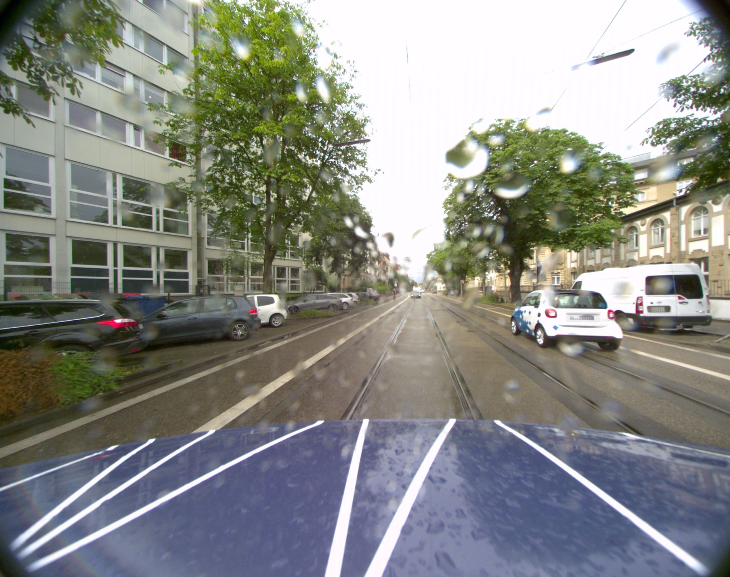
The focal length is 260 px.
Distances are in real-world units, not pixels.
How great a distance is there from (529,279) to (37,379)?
52583mm

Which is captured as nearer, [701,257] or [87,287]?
[87,287]

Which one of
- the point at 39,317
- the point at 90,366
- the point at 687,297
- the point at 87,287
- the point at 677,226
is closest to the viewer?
the point at 90,366

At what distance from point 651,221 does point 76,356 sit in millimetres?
33791

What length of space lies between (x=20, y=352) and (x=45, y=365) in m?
1.09

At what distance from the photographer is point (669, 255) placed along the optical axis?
19.5 metres

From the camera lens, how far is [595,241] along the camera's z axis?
15430 millimetres

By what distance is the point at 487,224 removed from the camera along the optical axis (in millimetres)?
25356

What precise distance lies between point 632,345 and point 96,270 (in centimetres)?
2083

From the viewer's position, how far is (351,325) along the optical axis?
12.4m

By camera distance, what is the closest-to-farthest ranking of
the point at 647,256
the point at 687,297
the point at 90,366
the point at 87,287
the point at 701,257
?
1. the point at 90,366
2. the point at 687,297
3. the point at 87,287
4. the point at 701,257
5. the point at 647,256

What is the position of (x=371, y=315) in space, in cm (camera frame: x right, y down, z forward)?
(31, 163, 1702)

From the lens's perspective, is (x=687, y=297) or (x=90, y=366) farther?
(x=687, y=297)

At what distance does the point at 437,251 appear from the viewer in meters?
70.4

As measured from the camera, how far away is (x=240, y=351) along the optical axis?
23.5ft

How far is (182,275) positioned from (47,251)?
18.8ft

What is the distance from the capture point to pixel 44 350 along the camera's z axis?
14.5ft

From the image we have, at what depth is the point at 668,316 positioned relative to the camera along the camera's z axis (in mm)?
8764

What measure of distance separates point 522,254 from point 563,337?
1889cm

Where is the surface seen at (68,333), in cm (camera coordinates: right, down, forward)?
(-543, 76, 468)

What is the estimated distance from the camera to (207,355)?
271 inches

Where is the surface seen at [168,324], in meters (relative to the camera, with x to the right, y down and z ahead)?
(-5.49, 0.92, 7.11)

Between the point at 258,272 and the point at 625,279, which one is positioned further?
the point at 258,272
